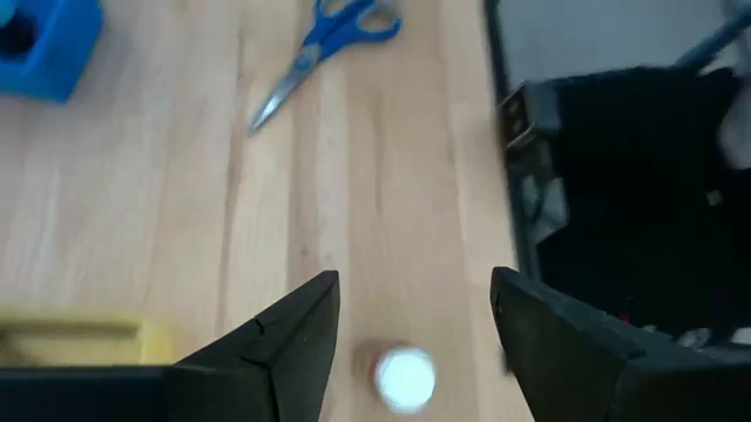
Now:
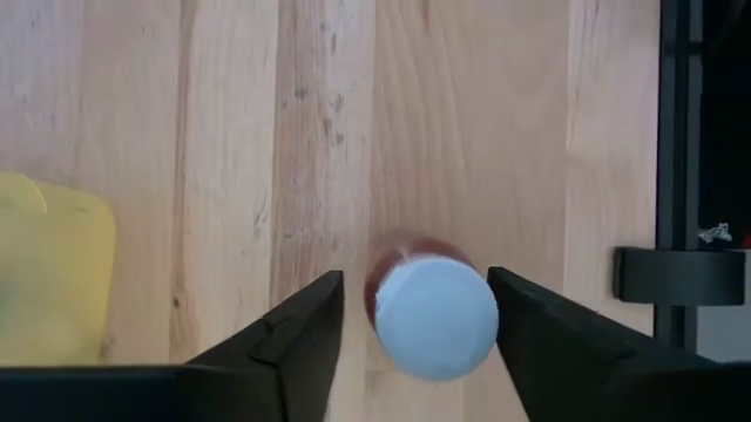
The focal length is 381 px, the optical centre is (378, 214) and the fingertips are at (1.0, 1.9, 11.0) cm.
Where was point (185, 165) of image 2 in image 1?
[225, 306]
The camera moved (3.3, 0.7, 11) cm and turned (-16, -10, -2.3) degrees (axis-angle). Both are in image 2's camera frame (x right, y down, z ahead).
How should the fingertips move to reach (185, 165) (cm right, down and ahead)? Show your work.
Match in image 1: (225, 306)
Lens distortion: small
Without the rotation = (225, 306) rotated by (16, 10, 2.3) degrees = (300, 191)
Parallax in x = 300 - 185 = 115 px
Pixels from centre = 300 - 378 = -78 px
Depth = (focal length × move right - pixels from centre × move ahead) / parallax = (381 × 3.3 - (-78) × 11) / 115 = (1257.3 - (-858)) / 115 = 2115.3 / 115 = 18.4 cm
Right of the camera = (x - centre x) × depth / focal length = (185 - 378) × 18.4 / 381 = -9.3 cm
Down from the camera = (y - centre y) × depth / focal length = (165 - 214) × 18.4 / 381 = -2.4 cm
Offset = (right, down, depth) - fingertips = (-9.3, -2.4, 18.4) - (1.0, 1.9, 11.0) = (-10.3, -4.3, 7.4) cm
Would the fingertips close on that exact spot? no
